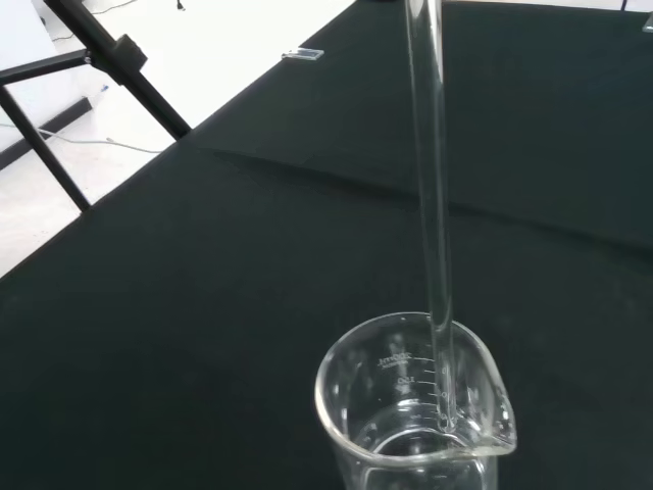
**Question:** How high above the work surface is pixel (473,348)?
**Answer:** About 4 in.

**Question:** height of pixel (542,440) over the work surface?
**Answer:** About 0 in.

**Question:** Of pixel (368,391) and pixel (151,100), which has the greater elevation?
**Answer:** Pixel (368,391).

